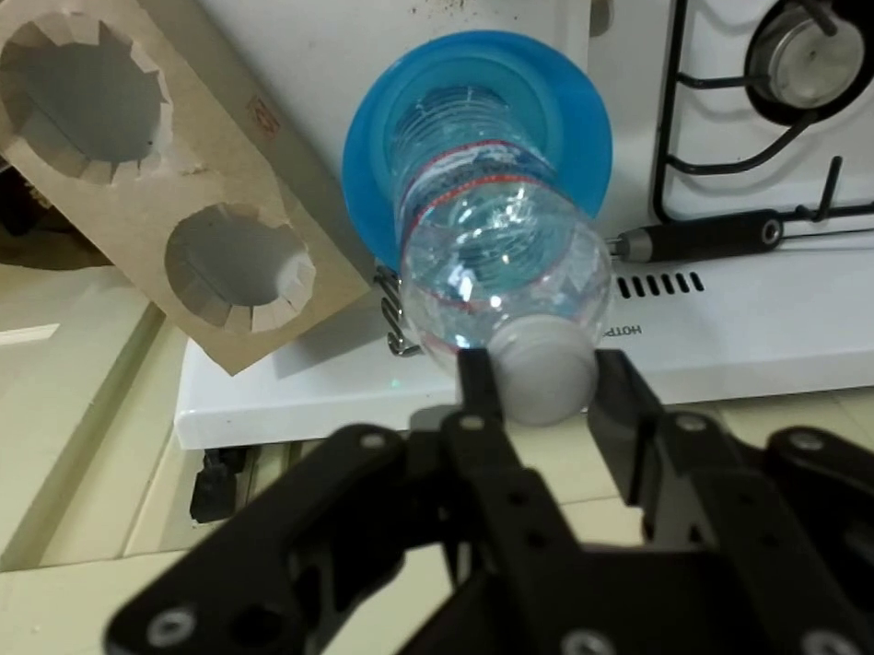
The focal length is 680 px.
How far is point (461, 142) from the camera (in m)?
0.237
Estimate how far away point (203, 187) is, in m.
0.352
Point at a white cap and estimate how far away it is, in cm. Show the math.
Position in the image: (540, 349)
Edge pixels: (533, 315), (559, 421)
Size in pixels = sqrt((559 - 533)**2 + (421 - 315)**2) = 109 px
Real size ~ 2.6 cm
Depth = focal length * real size / size in pixels = 680 * 2.6 / 109 = 16.2 cm
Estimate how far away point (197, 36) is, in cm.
34.9
